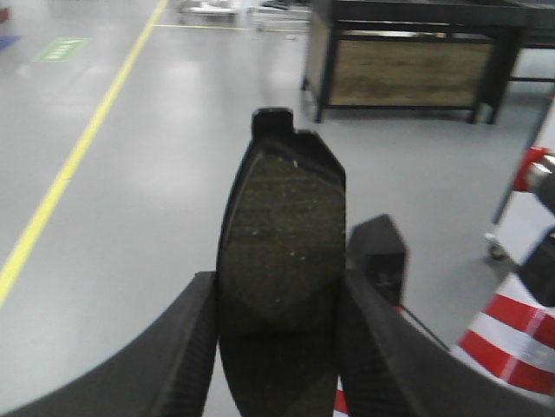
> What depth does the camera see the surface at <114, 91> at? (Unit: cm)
301.7 cm
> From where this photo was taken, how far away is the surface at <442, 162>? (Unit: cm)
246.0 cm
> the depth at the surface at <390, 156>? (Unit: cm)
248.4 cm
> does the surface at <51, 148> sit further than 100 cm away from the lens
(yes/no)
yes
